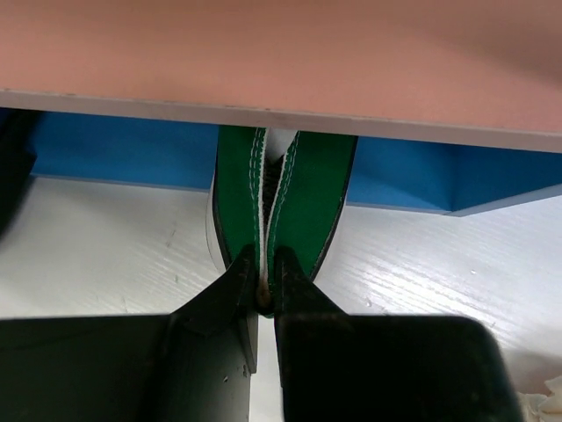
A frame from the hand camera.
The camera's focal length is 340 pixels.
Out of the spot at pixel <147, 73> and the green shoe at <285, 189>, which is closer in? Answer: the spot at pixel <147, 73>
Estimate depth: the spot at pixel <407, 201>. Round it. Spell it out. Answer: twenty-one centimetres
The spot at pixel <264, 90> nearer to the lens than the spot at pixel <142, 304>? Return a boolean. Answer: true
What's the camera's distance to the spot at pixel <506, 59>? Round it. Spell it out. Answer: eight centimetres
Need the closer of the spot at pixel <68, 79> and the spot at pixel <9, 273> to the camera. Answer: the spot at pixel <68, 79>
